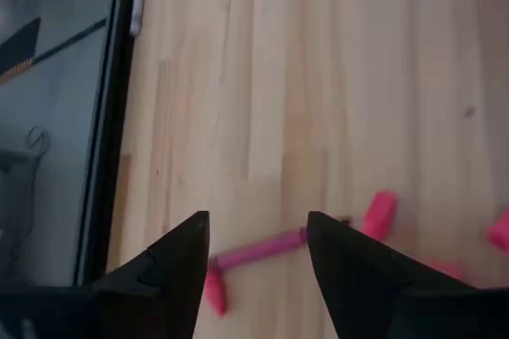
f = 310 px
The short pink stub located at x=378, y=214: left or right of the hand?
right

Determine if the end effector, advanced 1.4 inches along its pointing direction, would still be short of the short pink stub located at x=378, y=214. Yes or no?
no

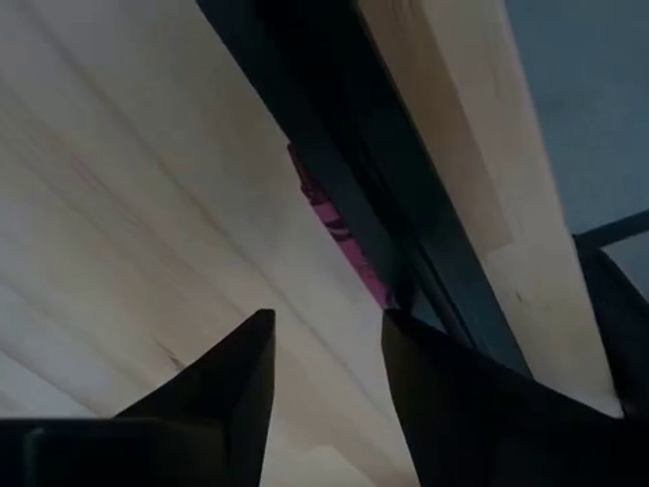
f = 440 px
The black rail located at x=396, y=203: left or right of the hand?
right

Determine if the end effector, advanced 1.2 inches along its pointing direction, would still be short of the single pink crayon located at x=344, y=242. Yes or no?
no

